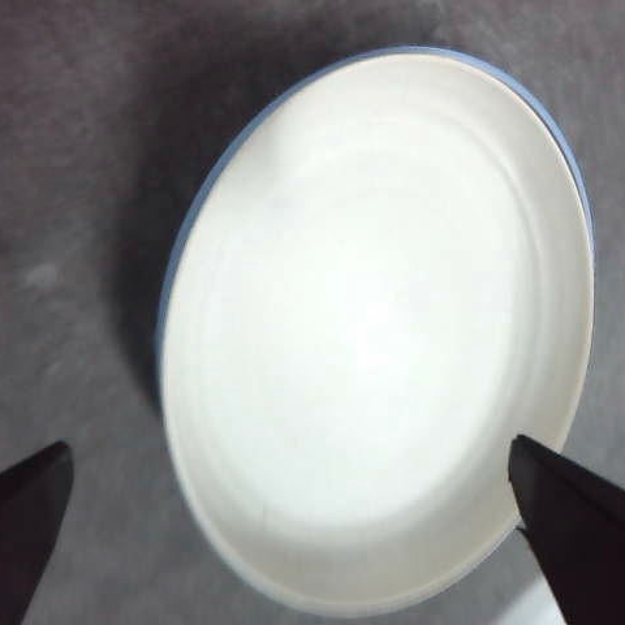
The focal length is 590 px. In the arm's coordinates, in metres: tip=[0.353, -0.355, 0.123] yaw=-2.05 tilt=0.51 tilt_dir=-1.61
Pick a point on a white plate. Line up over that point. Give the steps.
White plate: at (388, 339)
Spot straight below the gripper: (182, 369)
Error right in the image ≈ 0.091 m
Error up in the image ≈ 0.001 m
Image right, in the arm's axes = (cos(yaw), sin(yaw)) = (cos(-2.05), sin(-2.05)) = (-0.461, -0.887)
Image up, in the arm's axes = (-sin(yaw), cos(yaw)) = (0.887, -0.461)
Move = error right * image right + error up * image up = 0.091 * (-0.461, -0.887) + 0.001 * (0.887, -0.461) = (-0.041, -0.081) m
Target = tip + move = (0.353, -0.355) + (-0.041, -0.081) = (0.312, -0.436) m
Length of the move = sqrt((-0.041)^2 + (-0.081)^2) = 0.091 m
Lined up to begin with (within 0.02 m)? 0.091 >= 0.02, so no
